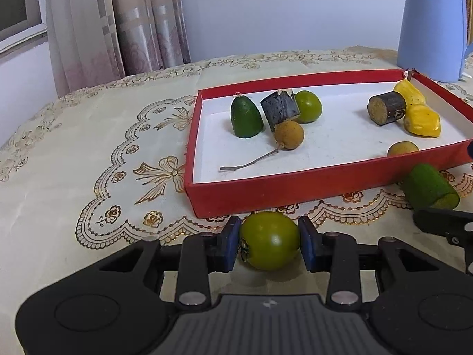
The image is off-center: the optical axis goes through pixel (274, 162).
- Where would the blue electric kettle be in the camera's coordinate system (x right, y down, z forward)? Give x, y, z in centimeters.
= (32.3, -22.4, 39.8)
